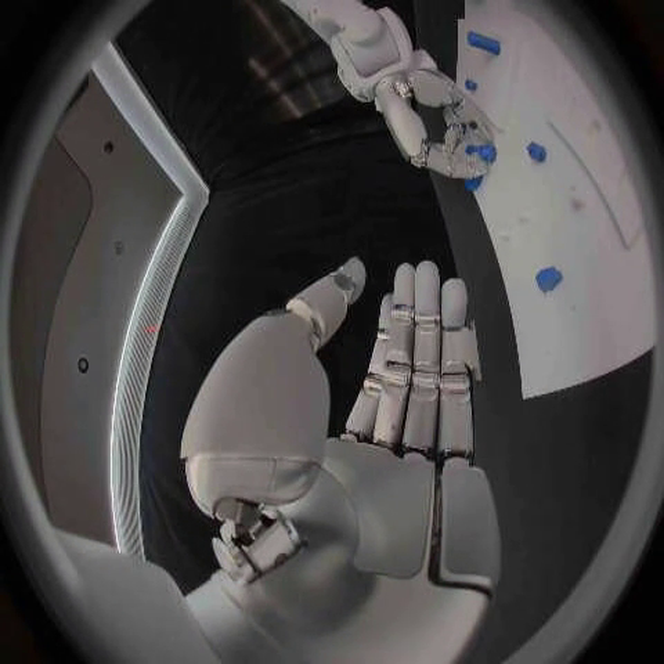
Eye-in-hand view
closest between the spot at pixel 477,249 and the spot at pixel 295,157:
The spot at pixel 477,249.
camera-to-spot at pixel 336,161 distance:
1029 mm.
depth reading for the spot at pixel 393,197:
828 mm.
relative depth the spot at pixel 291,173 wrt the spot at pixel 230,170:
-229 mm.
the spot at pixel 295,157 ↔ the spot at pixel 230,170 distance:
716 mm.
